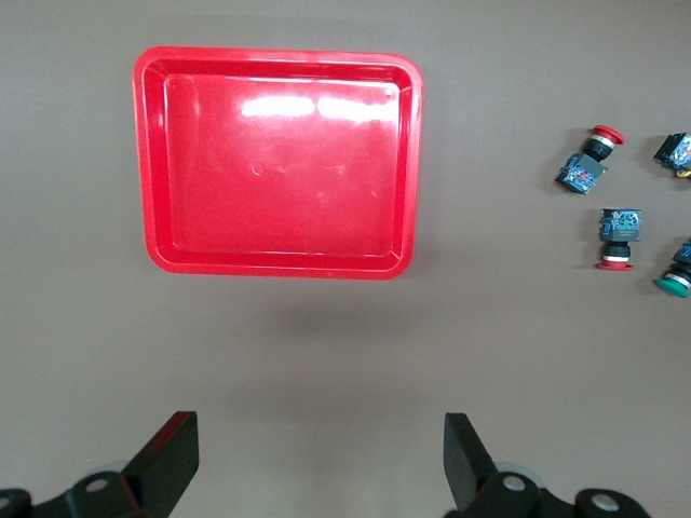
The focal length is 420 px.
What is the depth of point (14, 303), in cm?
56.4
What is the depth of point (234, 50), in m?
0.46
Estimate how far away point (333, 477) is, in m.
0.63
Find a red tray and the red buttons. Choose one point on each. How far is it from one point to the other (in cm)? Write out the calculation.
Red tray: pixel (280, 54), depth ≈ 46.3 cm
Red buttons: pixel (592, 162), depth ≈ 49.5 cm
Gap across the image ≈ 38.3 cm
Depth gap = 49.5 - 46.3 = 3.2 cm
Total distance = √(gap across the image² + depth gap²) = √(38.3² + 3.2²) = 38.4 cm
